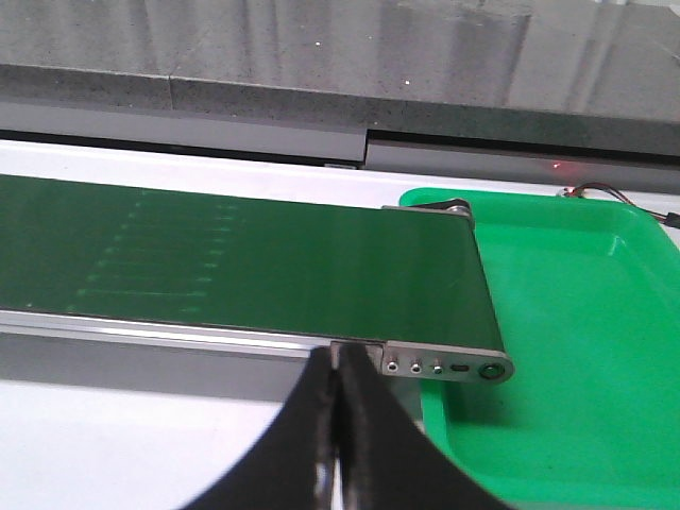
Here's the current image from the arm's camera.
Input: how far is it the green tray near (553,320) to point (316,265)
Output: 21.8 centimetres.
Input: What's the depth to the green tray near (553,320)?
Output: 45.0 centimetres.
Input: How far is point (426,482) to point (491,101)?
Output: 57.4 centimetres.
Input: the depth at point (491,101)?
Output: 58.4 centimetres.
